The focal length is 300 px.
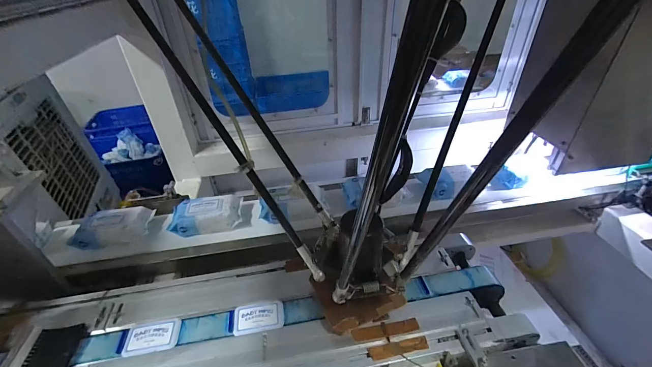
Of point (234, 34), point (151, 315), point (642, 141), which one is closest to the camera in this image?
point (151, 315)

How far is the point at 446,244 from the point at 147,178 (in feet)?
5.69

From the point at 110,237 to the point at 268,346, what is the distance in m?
0.52

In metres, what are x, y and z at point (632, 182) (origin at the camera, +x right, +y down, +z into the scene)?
(0.902, -0.004, 0.895)

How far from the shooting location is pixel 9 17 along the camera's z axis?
0.51 metres

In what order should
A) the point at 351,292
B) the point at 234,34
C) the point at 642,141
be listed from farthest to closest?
the point at 234,34
the point at 642,141
the point at 351,292

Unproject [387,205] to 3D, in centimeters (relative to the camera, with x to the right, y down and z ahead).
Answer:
(18.1, 6.5, 88.9)

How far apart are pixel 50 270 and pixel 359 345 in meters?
0.68

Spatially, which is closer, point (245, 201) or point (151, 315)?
point (151, 315)

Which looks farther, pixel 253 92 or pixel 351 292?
pixel 253 92

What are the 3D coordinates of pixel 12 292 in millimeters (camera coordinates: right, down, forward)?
(-613, 213, 595)

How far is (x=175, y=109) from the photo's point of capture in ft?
3.21

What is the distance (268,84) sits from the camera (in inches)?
96.22

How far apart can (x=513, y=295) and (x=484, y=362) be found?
801mm

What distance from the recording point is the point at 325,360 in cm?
53.4

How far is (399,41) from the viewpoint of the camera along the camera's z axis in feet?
3.36

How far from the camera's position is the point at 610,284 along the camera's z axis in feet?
3.56

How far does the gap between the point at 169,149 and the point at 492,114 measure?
1.25 metres

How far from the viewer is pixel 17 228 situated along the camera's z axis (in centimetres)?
59.0

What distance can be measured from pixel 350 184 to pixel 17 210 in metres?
0.74

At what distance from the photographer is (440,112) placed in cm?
111.5

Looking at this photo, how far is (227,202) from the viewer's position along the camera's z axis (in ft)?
2.78

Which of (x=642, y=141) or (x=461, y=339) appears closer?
(x=461, y=339)
